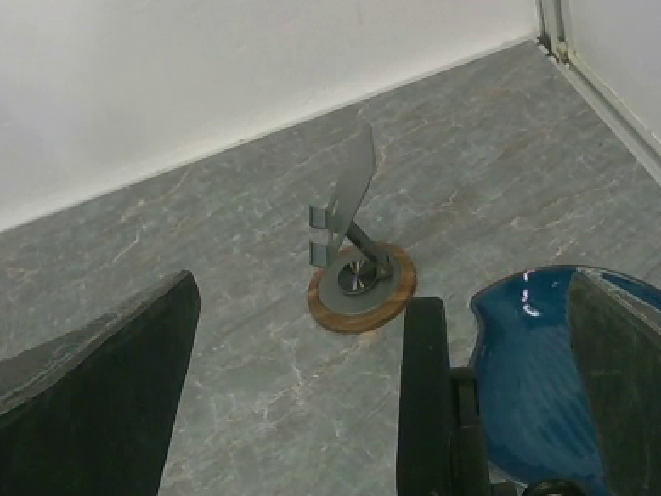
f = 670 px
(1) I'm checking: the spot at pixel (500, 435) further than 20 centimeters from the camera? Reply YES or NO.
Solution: YES.
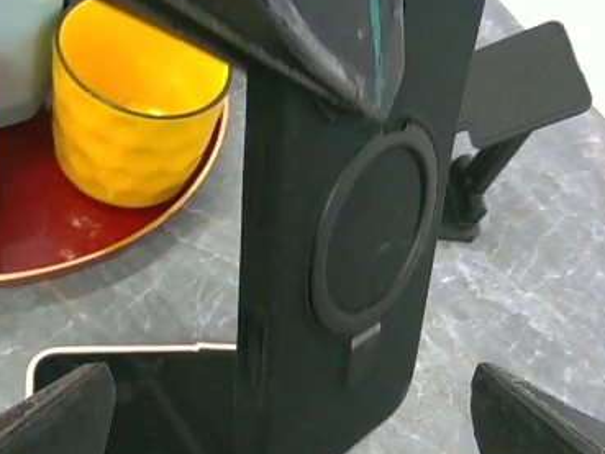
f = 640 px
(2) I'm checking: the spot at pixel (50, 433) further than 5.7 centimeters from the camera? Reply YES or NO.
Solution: YES.
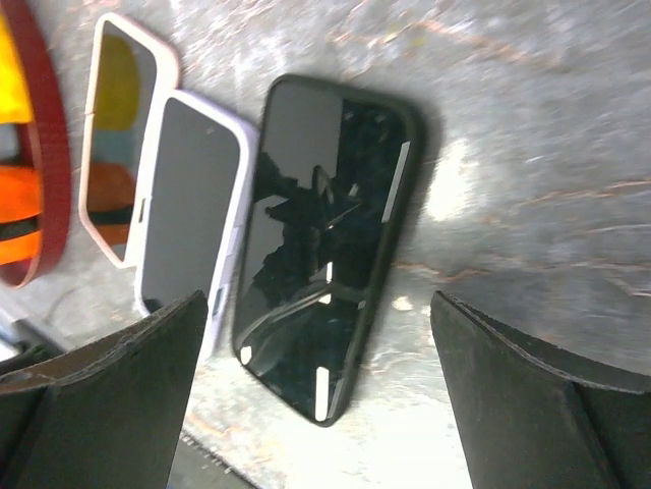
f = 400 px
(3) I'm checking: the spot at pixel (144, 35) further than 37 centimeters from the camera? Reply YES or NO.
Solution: NO.
